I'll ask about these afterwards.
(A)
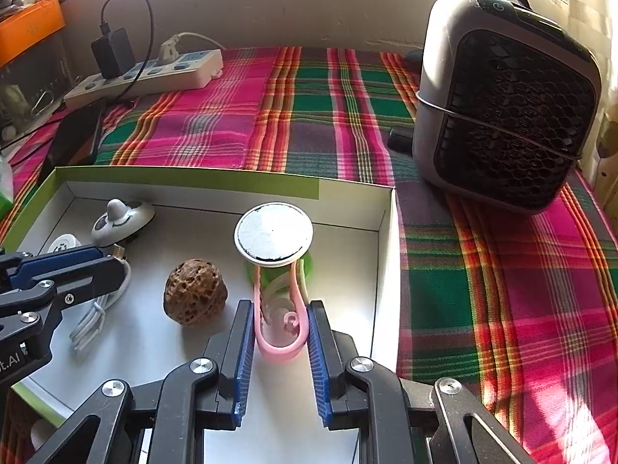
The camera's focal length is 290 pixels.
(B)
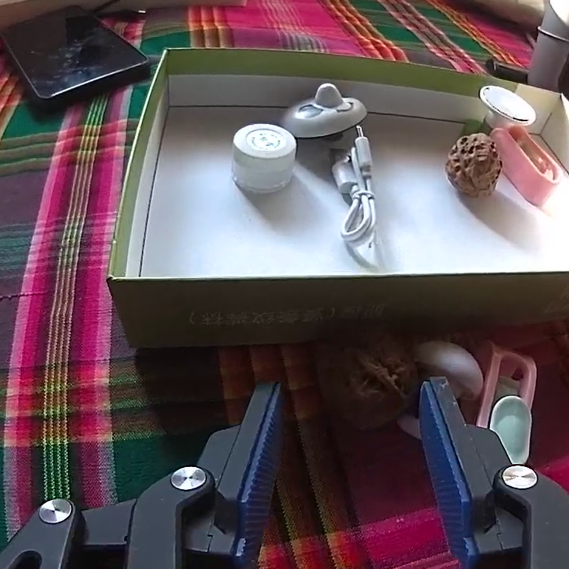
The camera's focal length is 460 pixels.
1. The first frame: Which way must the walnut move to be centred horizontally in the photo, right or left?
right
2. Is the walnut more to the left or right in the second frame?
right
